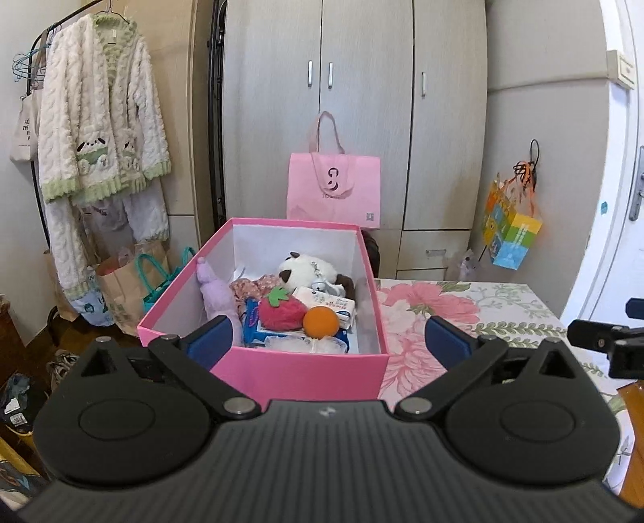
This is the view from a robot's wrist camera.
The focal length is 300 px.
Along the camera's viewing axis, the purple plush at (215, 296) is thirty-two centimetres out.
Seen from the camera, of the pink tote bag at (333, 189) and the colourful bag at (509, 233) the further one is the pink tote bag.
The estimated depth of the grey wardrobe at (354, 101) from the camera is ninety-nine centimetres.
From the lens, the pink box at (298, 372) is about twenty-one centimetres away.
Depth-wise, point (236, 161) exceeds the red strawberry plush at (280, 312) by seventy-one centimetres.
From the red strawberry plush at (280, 312) to the purple plush at (215, 296) it is eight centimetres.
